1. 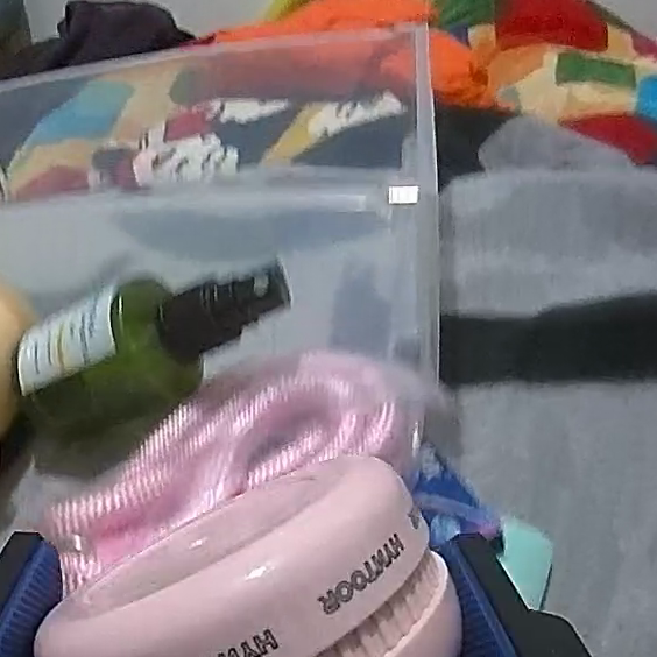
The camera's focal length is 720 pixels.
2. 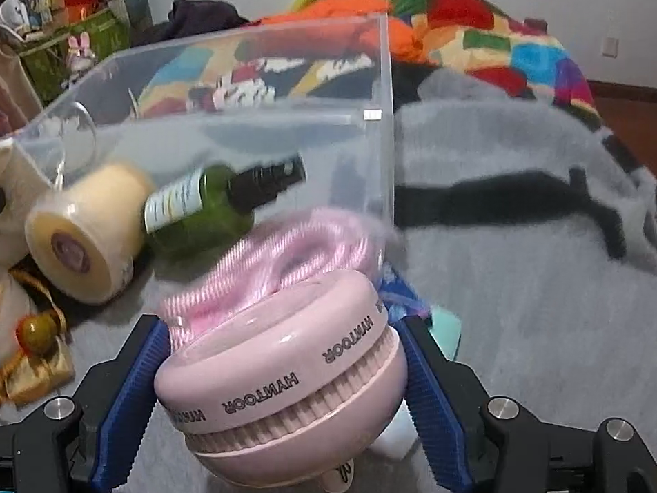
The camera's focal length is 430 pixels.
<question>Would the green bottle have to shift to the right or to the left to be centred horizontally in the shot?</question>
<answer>right</answer>
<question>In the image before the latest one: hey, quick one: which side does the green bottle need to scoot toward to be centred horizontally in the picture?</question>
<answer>right</answer>
